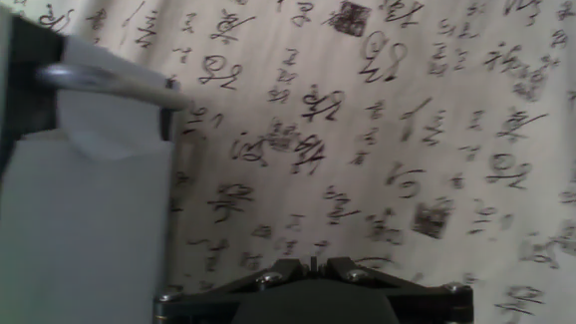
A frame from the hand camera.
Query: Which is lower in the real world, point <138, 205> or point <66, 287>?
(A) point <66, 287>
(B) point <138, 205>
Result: B
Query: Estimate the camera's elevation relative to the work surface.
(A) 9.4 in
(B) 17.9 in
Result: B
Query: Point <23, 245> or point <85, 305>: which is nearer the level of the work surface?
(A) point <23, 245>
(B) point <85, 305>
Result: B
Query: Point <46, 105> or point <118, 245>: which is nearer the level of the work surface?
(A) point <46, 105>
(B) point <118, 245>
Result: B
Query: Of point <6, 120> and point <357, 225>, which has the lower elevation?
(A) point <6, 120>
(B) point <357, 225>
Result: B
